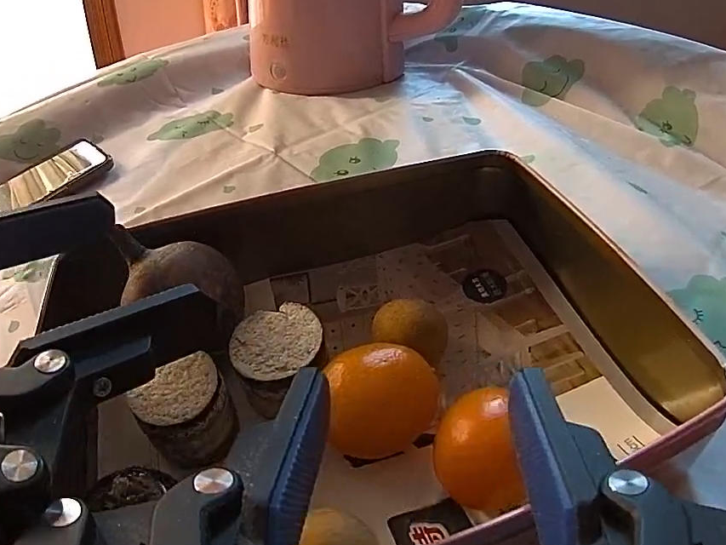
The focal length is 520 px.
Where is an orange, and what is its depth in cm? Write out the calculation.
Pixel: (383, 387)
Endpoints: (378, 343), (387, 456)
Size in the image = √((387 − 378)² + (456 − 343)²) = 113 px
Actual size ≈ 3.5 cm
Depth = focal length × actual size ÷ size in the image = 520 × 3.5 ÷ 113 = 16.1 cm
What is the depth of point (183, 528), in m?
0.064
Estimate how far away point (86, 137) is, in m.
0.358
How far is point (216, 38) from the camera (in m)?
0.469
